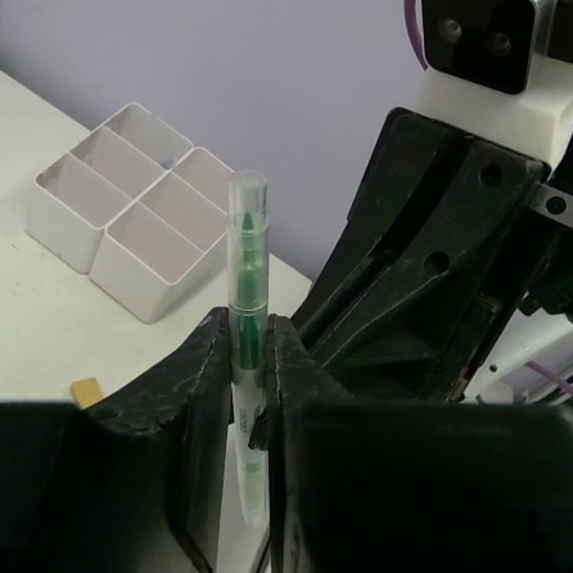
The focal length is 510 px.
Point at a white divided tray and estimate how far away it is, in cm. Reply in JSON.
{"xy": [131, 206], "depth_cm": 53.1}
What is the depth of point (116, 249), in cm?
51.2
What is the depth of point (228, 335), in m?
0.125
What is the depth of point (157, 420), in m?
0.070
